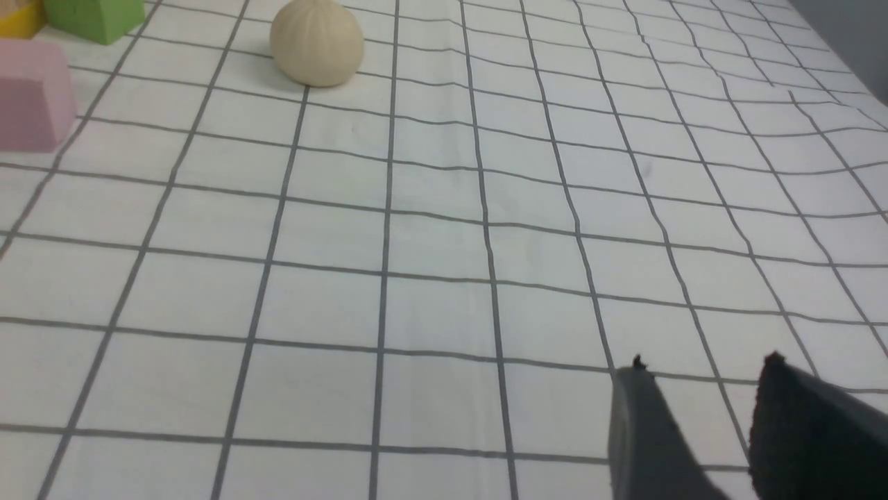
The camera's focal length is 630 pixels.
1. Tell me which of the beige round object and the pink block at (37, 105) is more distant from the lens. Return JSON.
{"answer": "beige round object"}
